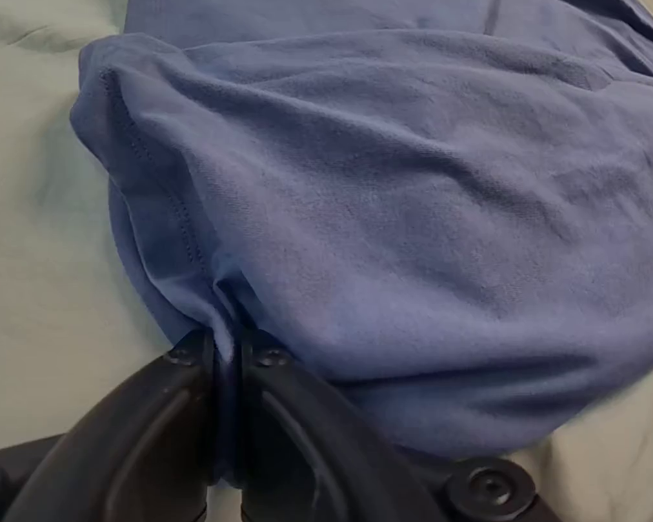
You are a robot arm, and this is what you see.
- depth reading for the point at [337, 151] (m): 0.115
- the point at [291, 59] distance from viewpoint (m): 0.133
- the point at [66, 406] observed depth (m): 0.085
